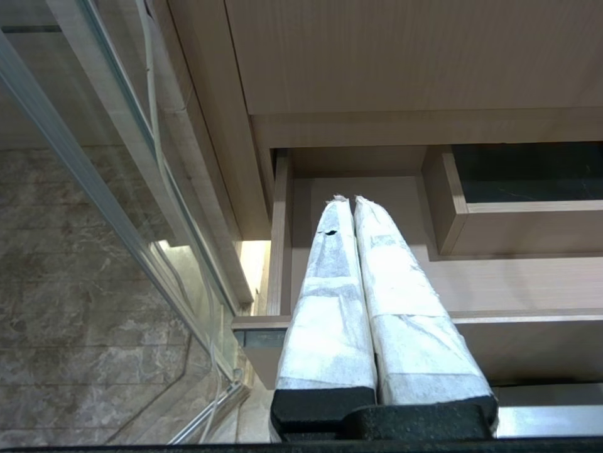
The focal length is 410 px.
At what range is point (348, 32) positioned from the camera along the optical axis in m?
0.453

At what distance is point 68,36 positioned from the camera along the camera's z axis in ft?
1.080

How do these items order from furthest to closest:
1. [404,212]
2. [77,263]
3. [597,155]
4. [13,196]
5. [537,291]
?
[13,196], [77,263], [597,155], [404,212], [537,291]

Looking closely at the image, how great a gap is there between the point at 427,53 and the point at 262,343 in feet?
1.234

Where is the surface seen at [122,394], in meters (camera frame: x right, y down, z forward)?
(-0.344, 0.322, 0.781)

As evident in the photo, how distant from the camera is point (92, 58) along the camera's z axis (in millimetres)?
349

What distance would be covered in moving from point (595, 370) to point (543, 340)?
174 millimetres

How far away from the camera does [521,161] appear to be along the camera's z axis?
86.1 centimetres

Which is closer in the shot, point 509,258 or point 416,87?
point 416,87

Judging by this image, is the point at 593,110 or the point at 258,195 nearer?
the point at 593,110

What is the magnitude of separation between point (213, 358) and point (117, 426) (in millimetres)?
266

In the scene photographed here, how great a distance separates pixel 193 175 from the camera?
56.5 cm

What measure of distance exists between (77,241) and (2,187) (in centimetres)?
32.8

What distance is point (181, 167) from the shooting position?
54.0 centimetres

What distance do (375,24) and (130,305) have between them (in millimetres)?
766

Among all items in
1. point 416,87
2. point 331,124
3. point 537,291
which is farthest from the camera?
point 537,291

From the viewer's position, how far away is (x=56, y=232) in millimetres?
1039

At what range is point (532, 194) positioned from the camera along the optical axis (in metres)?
0.802

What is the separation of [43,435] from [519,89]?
0.962m

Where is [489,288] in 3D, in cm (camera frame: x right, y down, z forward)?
(30.1, 10.0, 63.9)

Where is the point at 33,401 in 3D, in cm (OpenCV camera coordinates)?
(-51.4, 33.5, 78.4)

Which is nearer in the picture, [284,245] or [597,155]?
[284,245]

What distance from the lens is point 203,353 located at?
0.848 metres
